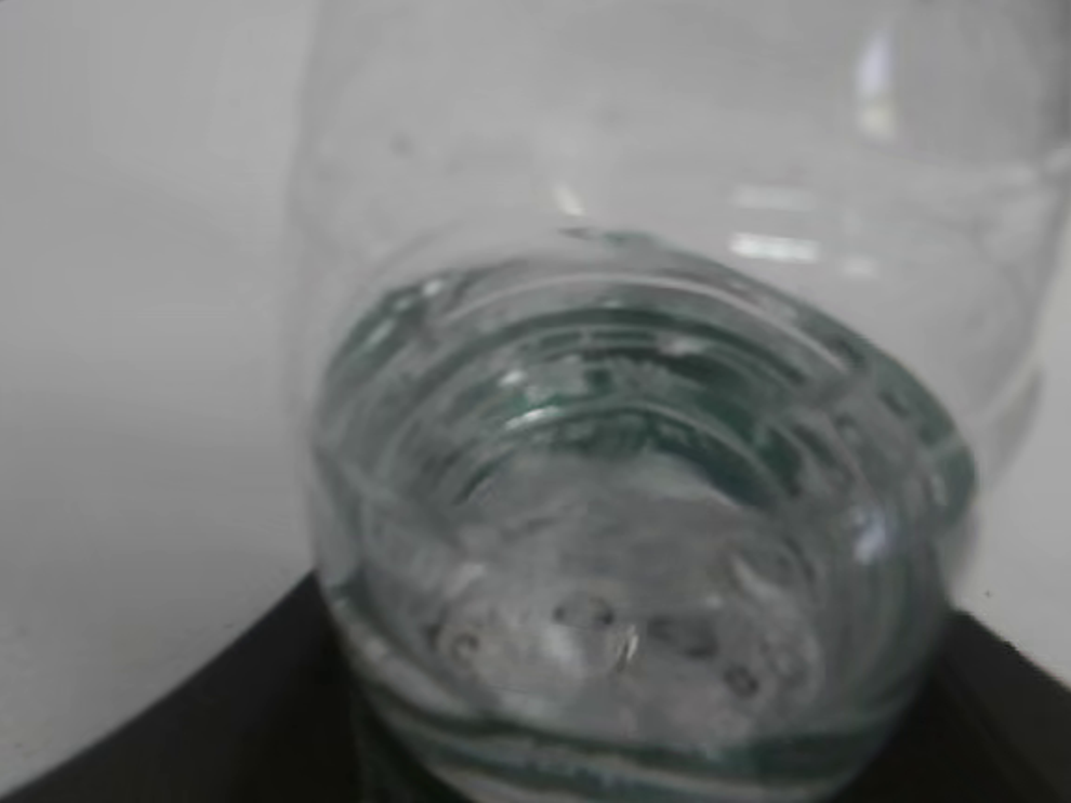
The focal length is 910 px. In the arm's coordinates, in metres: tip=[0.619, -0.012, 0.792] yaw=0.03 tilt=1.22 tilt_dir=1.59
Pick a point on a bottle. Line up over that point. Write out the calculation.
Bottle: at (681, 283)
Where the gripper would land: (585, 786)
Gap right in the image: about 0.026 m
Gap up in the image: about 0.145 m
Image right, in the arm's axes = (cos(yaw), sin(yaw)) = (cos(0.03), sin(0.03)) = (1.000, 0.030)
Image up, in the arm's axes = (-sin(yaw), cos(yaw)) = (-0.030, 1.000)
Move = gap right * image right + gap up * image up = 0.026 * (1.000, 0.030) + 0.145 * (-0.030, 1.000) = (0.022, 0.146) m
Target = tip + move = (0.619, -0.012) + (0.022, 0.146) = (0.641, 0.134) m
Distance to move = sqrt(0.022^2 + 0.146^2) = 0.148 m
Lined up before the move (within 0.02 m)? 0.148 >= 0.02, so no
